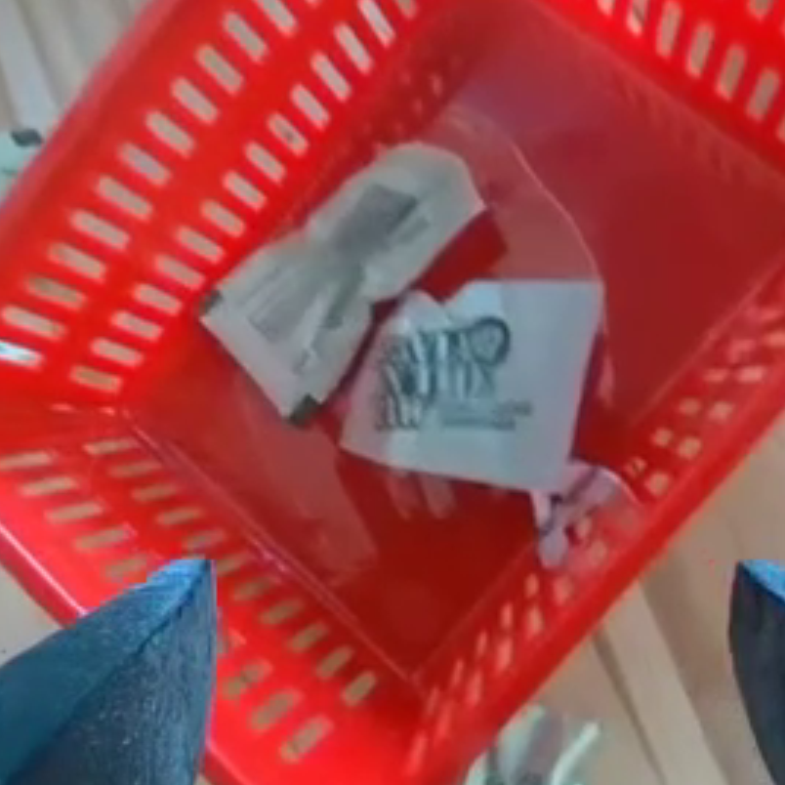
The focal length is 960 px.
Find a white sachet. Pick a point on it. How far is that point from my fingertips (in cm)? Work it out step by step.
Where the fingertips would meet: at (487, 597), depth ~ 10.9 cm
White sachet: at (470, 382), depth ~ 18.3 cm
Forward = object depth - fingertip depth = 18.3 - 10.9 = 7.4 cm
Right of the fingertips ~ 0.4 cm
Down from the fingertips ~ -2.8 cm
Distance = sqrt(forward**2 + right**2 + down**2) = sqrt(7.4**2 + 0.4**2 + (-2.8)**2) = 7.9 cm
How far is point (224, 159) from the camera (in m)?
0.18
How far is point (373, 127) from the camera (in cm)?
19.8
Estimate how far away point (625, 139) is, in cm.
18.7
